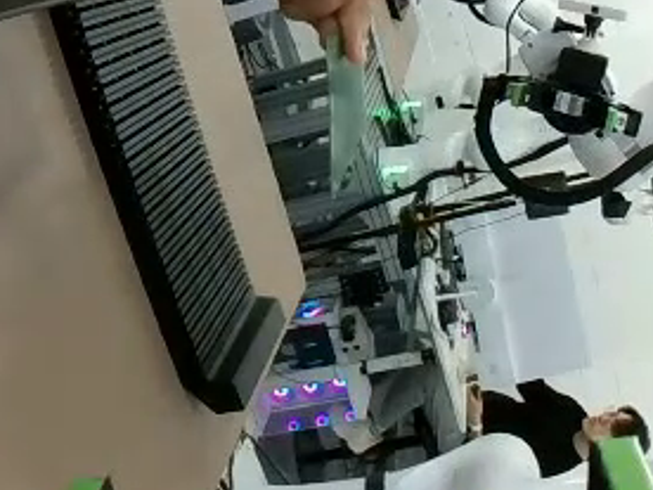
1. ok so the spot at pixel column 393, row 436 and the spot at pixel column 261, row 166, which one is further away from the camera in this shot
The spot at pixel column 393, row 436.
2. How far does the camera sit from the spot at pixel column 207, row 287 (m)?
0.78m.
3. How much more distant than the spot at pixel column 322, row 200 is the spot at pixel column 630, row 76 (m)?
1.60m.
